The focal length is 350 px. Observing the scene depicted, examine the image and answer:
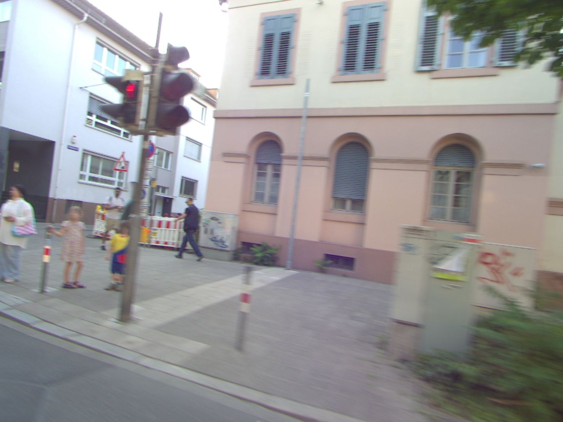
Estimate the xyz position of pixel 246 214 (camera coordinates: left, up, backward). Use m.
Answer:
(1.11, -0.12, -11.13)

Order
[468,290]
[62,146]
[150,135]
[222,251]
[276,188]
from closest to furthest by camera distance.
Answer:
[468,290]
[150,135]
[222,251]
[276,188]
[62,146]

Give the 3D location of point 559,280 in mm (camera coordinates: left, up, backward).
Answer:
(-6497, -1579, -8160)

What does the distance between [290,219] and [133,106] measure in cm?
657

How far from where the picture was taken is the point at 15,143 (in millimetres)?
18936

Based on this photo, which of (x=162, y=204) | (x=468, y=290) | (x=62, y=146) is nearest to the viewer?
(x=468, y=290)

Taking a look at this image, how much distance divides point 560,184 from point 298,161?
6497mm

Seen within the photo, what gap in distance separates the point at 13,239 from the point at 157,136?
3.12 meters

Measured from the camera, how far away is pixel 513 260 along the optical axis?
5898 millimetres

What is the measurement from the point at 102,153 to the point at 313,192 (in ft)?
50.8

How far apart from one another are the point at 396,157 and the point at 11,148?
20.5 metres

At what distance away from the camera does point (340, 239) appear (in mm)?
9995

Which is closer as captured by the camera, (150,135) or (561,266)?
(150,135)

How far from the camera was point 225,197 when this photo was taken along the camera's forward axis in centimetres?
1117

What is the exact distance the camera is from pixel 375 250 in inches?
368

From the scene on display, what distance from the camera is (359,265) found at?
30.9ft

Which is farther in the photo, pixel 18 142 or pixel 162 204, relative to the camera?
pixel 162 204

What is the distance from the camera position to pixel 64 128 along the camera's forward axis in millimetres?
17980

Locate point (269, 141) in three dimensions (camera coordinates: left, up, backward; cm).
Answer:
(40, 212, -1114)

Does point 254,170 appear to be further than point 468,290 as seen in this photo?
Yes

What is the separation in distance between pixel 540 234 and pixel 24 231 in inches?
410

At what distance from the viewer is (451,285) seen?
152 inches

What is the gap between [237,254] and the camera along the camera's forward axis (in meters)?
10.7
